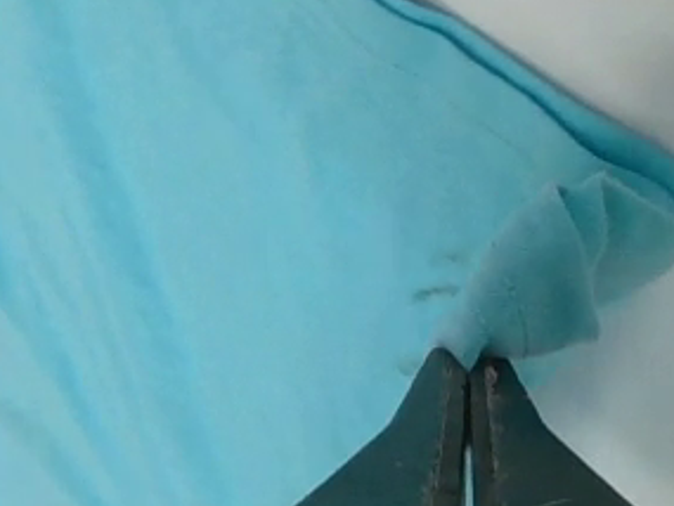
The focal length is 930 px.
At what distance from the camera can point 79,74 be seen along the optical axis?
0.345m

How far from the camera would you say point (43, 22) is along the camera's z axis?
345 mm

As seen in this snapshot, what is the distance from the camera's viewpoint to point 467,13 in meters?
0.212

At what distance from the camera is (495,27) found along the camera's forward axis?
20.7 cm

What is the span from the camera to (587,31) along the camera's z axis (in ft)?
0.620
